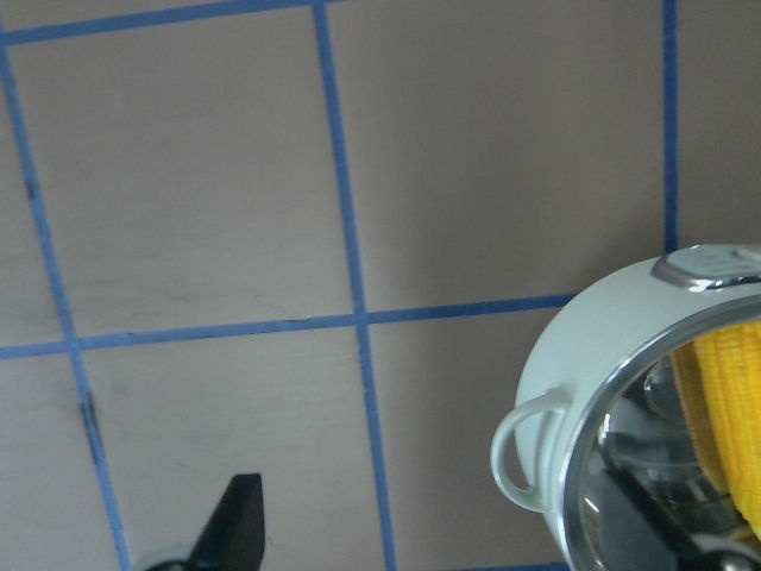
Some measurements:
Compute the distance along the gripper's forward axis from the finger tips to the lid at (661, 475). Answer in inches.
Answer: 8.8 in
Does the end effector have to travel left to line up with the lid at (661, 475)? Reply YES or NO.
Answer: NO
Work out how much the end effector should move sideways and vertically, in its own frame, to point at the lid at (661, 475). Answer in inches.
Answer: 7.4 in to the right; 4.0 in down
